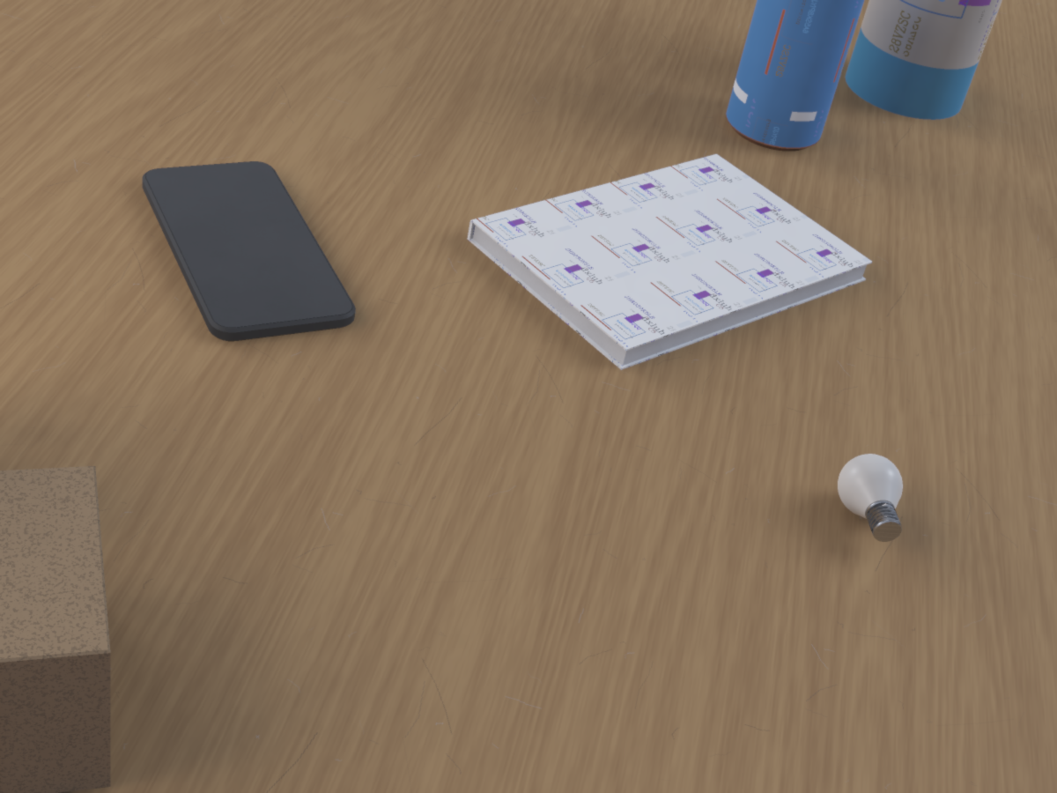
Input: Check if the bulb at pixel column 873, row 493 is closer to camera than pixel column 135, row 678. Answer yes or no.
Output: No
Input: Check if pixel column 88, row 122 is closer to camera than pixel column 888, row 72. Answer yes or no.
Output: Yes
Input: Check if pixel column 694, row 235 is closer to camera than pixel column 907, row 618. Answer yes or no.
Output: No
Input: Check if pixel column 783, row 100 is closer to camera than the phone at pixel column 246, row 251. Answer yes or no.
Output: No
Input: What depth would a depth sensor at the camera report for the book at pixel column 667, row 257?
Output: 857 millimetres
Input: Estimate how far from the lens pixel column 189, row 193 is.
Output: 836 millimetres
